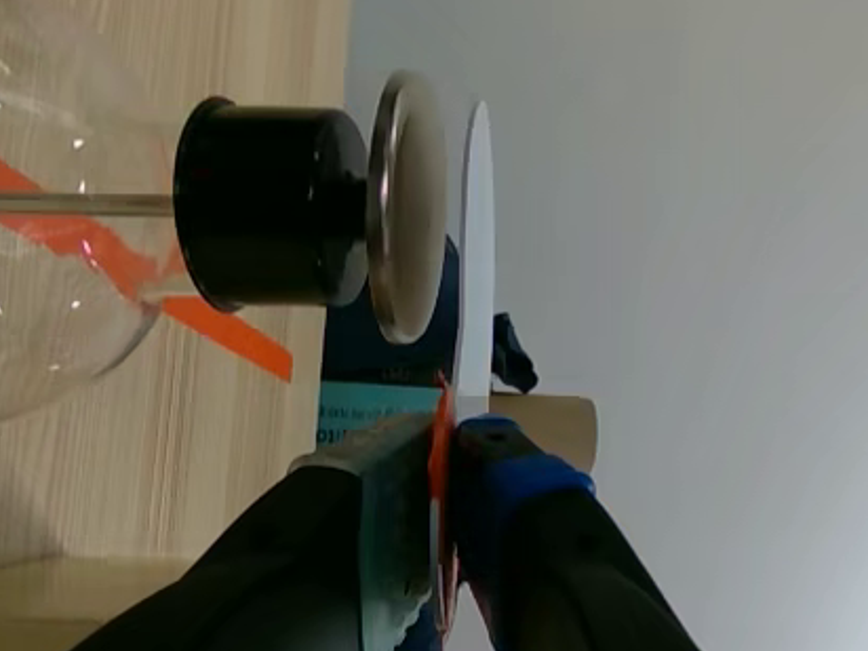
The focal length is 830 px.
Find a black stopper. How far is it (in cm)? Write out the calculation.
Location: (270, 178)
Opposite edges: (268, 303), (271, 109)
Size in pixels = sqrt((271 - 268)**2 + (303 - 109)**2) = 194 px
True size ~ 3.5 cm
Depth = focal length * true size / size in pixels = 830 * 3.5 / 194 = 15.0 cm
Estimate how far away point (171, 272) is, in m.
0.166
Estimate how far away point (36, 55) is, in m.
0.162
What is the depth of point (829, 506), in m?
1.361
